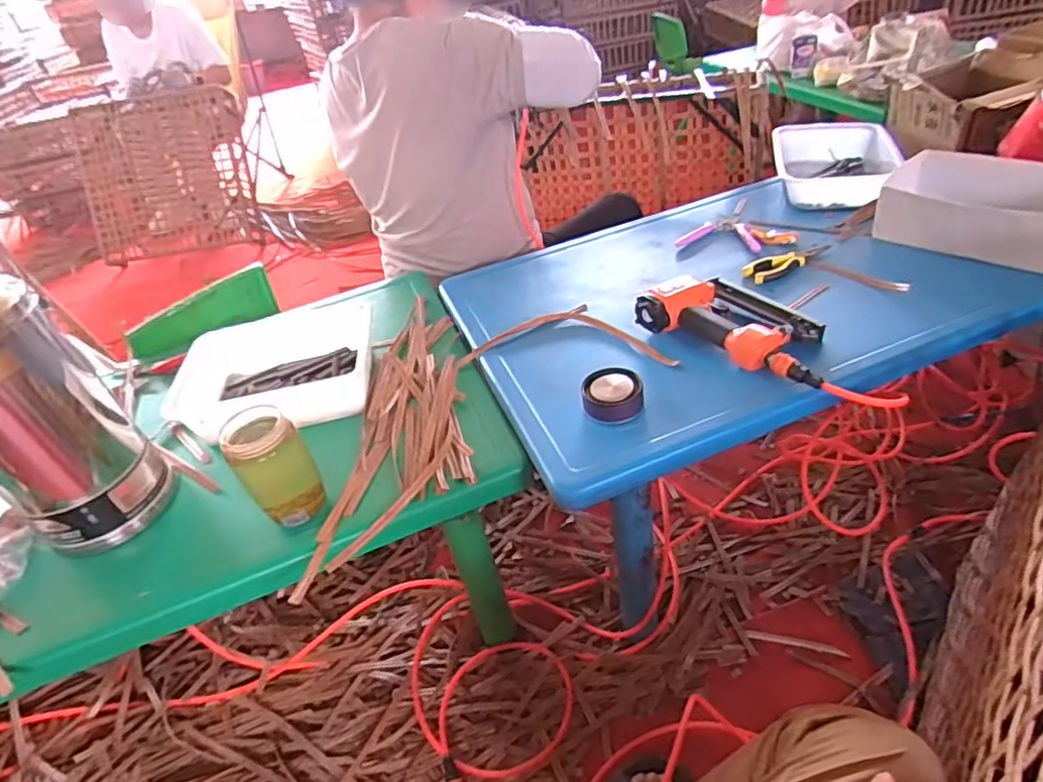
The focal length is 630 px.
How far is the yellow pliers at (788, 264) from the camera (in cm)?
103.5
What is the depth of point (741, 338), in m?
0.830
